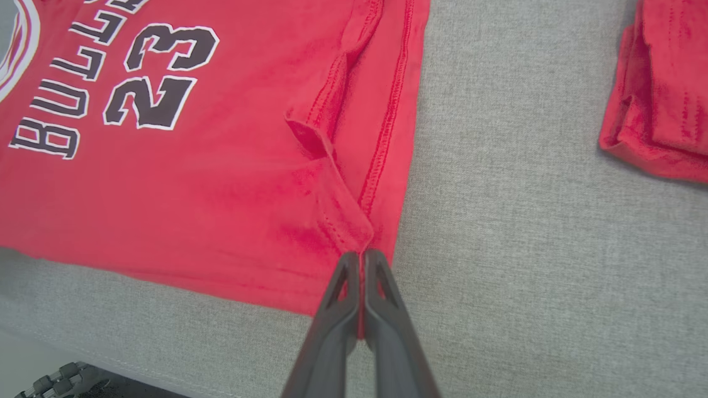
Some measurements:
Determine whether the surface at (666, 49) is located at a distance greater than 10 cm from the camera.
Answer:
yes
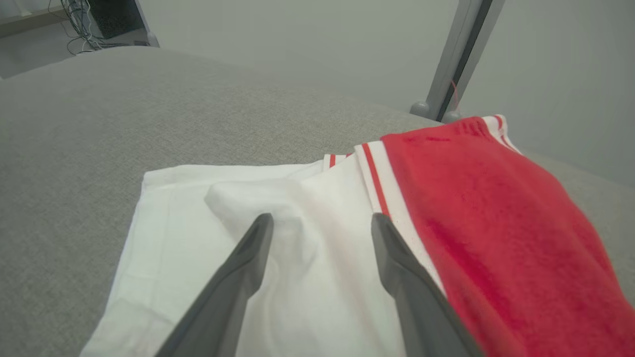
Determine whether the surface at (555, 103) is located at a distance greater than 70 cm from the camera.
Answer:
no
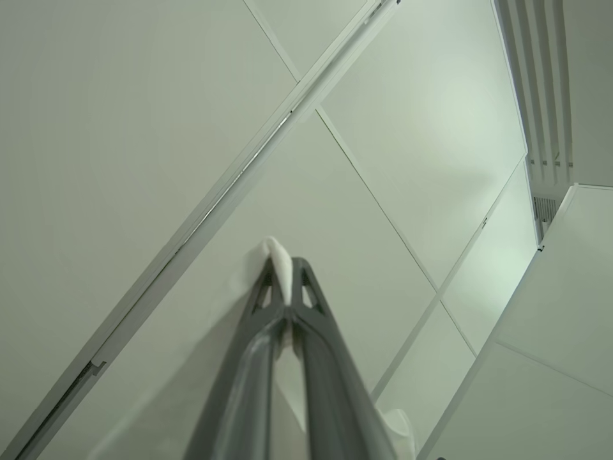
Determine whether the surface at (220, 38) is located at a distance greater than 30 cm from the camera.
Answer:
yes
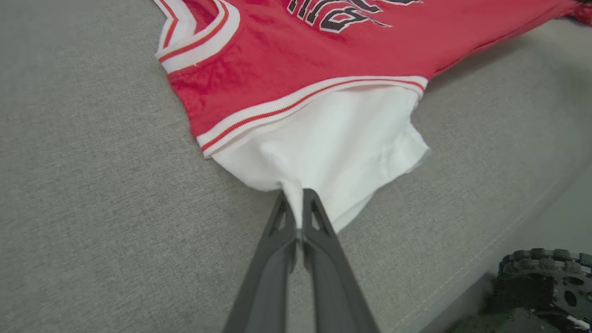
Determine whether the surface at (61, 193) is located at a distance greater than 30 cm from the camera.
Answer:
no
